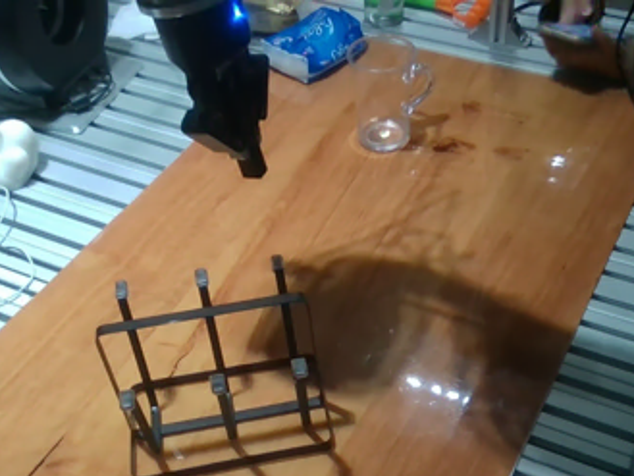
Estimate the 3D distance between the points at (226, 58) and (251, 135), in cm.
10.0
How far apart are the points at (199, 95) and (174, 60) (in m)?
0.03
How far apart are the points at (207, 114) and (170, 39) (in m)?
0.07
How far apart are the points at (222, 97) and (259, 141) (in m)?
0.07
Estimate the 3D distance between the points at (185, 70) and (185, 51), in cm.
1.8
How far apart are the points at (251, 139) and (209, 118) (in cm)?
8.1
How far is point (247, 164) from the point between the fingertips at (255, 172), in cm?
2.7
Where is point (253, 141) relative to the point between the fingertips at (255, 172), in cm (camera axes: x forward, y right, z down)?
-2.1, 0.1, -2.5
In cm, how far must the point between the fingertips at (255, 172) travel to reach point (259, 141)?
3.3
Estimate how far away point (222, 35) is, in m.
0.72
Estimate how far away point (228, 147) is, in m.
0.78
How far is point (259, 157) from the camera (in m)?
0.84
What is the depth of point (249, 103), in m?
0.80
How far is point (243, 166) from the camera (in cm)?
82.2
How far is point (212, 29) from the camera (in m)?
0.71
